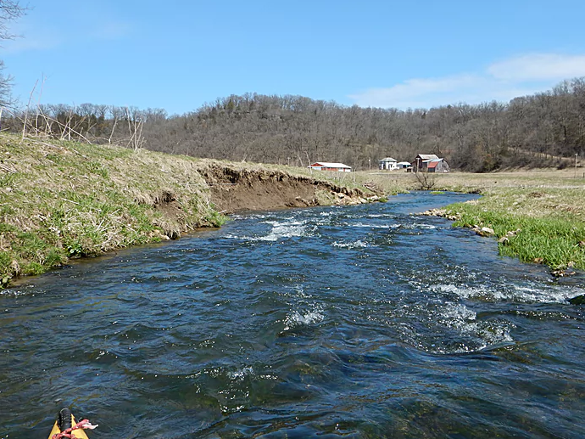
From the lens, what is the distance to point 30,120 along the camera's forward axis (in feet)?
57.7

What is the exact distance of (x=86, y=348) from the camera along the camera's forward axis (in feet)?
17.6

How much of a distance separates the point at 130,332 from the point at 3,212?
6.41 m

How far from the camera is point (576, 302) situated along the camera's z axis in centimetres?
706

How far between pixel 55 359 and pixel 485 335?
610 cm

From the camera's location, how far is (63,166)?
1386cm

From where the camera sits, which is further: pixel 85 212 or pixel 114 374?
pixel 85 212

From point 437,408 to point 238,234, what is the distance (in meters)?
12.4

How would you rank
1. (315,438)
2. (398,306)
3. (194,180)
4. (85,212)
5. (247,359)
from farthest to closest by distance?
(194,180) → (85,212) → (398,306) → (247,359) → (315,438)

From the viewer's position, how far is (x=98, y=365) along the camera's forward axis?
16.1ft

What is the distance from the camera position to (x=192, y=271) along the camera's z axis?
31.7ft

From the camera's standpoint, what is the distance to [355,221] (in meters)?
20.9

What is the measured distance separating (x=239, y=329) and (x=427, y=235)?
11.5 m

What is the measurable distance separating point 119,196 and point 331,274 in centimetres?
881

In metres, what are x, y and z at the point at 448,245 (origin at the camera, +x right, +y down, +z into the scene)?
(5.49, 0.94, 13.29)

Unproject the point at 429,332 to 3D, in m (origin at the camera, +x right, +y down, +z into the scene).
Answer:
(2.16, 1.78, 5.92)

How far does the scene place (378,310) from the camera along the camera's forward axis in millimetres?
6896

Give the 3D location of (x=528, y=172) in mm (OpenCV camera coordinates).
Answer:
(43130, -8414, 69410)

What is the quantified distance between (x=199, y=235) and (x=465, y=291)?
10.4 m

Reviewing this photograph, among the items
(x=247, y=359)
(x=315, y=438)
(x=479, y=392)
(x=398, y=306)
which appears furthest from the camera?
(x=398, y=306)

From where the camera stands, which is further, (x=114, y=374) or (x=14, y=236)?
(x=14, y=236)

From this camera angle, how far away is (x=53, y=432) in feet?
9.16
